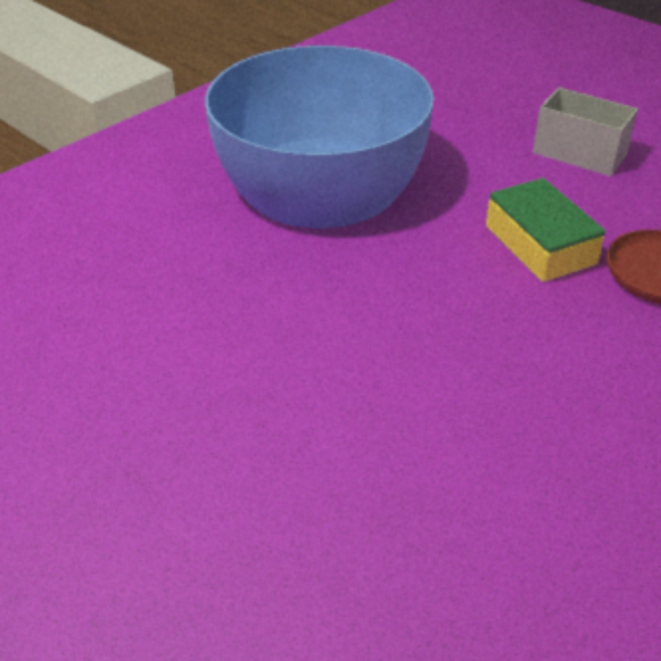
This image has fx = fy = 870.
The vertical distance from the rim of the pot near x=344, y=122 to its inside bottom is 0.089 metres.
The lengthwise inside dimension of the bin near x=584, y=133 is 0.078 metres.
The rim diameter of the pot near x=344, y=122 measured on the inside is 0.198 metres.
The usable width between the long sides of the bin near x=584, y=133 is 0.045 metres.
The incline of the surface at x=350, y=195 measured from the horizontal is 75°.
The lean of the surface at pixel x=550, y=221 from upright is 90°.
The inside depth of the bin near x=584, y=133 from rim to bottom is 0.049 metres.
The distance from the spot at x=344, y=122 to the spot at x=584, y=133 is 0.237 metres.
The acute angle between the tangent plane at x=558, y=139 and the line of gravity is 0°.
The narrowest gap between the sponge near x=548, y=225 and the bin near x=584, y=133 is 0.093 metres.
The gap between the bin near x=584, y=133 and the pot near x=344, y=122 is 0.120 metres.
